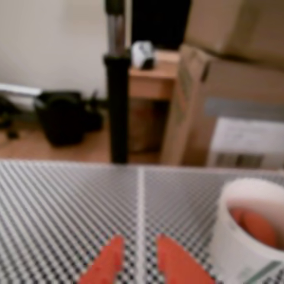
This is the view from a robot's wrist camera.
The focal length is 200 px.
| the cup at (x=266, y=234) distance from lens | 21 centimetres. |
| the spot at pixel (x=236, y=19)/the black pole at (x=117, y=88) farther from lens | The spot at pixel (x=236, y=19). |
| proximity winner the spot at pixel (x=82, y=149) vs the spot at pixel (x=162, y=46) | The spot at pixel (x=162, y=46). |
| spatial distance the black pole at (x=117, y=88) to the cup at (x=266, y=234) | 25 centimetres. |
